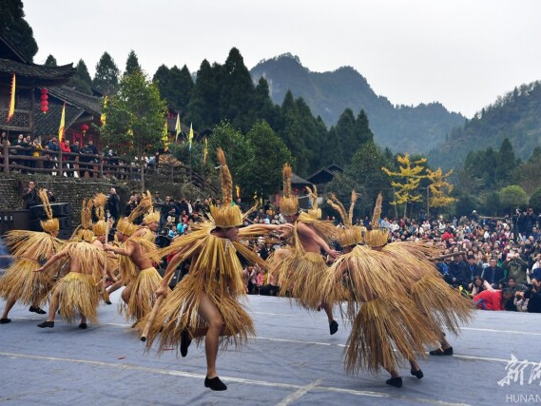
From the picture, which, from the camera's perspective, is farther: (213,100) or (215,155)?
(213,100)

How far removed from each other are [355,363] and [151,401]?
71.1 inches

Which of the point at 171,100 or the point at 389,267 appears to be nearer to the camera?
the point at 389,267

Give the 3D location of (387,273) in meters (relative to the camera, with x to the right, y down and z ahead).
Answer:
(1.07, 0.64, 5.48)

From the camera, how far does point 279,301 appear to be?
10.7m

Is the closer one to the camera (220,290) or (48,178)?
(220,290)

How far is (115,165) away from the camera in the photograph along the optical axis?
24.1 meters

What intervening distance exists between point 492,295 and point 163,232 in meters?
7.85

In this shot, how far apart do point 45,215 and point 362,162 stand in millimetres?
28155

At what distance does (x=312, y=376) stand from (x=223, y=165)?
86.6 inches

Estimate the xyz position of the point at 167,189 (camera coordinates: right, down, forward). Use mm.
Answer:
(-4578, -594, 26846)

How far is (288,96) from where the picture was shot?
52.2m

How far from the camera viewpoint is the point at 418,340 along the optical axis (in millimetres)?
5346

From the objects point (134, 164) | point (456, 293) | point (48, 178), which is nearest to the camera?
point (456, 293)

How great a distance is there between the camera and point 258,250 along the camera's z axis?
13.6 meters

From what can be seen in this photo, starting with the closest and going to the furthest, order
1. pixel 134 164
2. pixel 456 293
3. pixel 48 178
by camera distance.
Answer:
pixel 456 293 → pixel 48 178 → pixel 134 164

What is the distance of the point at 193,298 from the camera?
5237 millimetres

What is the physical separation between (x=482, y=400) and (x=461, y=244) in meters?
8.93

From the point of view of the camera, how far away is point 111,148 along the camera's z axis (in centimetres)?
2738

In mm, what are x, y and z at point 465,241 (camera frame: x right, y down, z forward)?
(4632, 904, 14161)

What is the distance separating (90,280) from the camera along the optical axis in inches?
331

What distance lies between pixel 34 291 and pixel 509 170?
58347 mm

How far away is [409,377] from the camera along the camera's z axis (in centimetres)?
560
